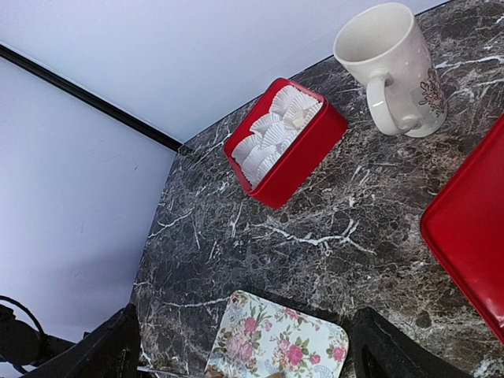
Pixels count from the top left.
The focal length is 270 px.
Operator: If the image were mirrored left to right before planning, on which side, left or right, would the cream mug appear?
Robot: left
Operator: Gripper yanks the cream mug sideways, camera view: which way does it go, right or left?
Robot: left
